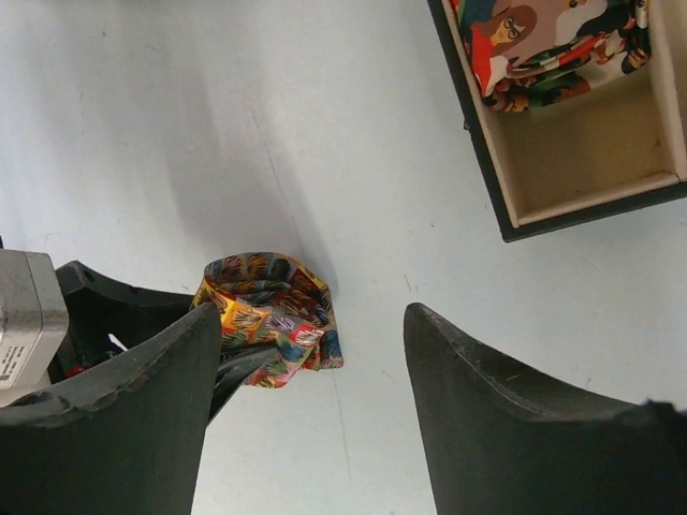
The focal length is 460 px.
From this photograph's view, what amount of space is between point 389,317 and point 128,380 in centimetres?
21.6

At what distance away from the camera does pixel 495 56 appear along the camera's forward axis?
17.4cm

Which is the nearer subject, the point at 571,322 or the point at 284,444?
the point at 571,322

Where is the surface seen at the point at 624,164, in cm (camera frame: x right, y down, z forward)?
(12.7, -4.2, 21.7)

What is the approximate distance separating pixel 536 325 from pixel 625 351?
4.1 centimetres

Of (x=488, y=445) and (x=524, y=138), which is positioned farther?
(x=524, y=138)

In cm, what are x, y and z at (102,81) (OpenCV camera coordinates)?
(-19.8, -14.6, 36.5)

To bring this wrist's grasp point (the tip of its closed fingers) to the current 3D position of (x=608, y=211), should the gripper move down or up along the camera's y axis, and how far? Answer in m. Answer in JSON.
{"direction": "up", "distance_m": 0.036}

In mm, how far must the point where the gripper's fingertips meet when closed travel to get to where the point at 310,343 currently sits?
148

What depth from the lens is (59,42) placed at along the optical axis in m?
0.38

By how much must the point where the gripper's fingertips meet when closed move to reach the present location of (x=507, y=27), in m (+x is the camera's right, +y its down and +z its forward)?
(0.069, -0.100, 0.019)

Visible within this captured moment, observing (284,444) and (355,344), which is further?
(284,444)

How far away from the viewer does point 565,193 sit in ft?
0.75

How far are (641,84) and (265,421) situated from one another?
31.3cm

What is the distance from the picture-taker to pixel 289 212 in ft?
1.01

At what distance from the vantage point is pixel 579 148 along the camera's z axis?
22.4 centimetres

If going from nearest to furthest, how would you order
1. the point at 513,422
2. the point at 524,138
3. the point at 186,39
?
the point at 513,422 → the point at 524,138 → the point at 186,39

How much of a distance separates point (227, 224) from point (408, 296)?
14.3cm

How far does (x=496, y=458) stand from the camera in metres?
0.08

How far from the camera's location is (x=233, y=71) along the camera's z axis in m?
0.30

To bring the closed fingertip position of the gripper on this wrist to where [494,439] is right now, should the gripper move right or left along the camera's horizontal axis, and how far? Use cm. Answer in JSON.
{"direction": "right", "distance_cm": 3.5}

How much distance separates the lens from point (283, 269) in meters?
0.30

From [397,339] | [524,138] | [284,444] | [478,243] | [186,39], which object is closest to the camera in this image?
[524,138]

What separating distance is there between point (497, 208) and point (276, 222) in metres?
0.16

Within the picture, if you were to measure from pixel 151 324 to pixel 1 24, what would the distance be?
1.216 ft

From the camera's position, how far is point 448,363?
101 millimetres

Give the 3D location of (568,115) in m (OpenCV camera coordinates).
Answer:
(0.105, -0.067, 0.223)
